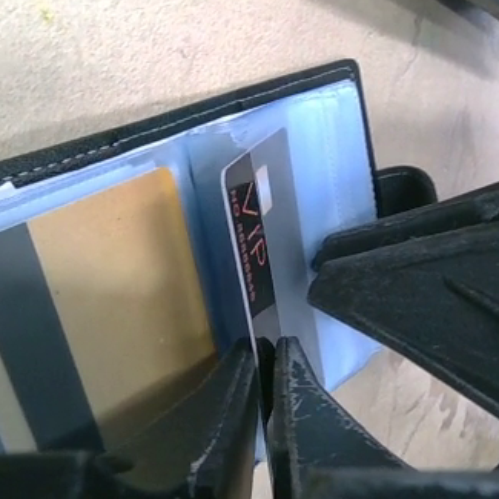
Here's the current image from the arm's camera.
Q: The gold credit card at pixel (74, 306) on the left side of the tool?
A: yes
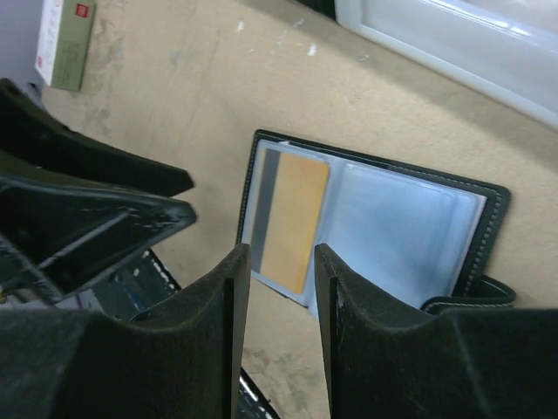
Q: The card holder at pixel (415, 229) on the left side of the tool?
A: no
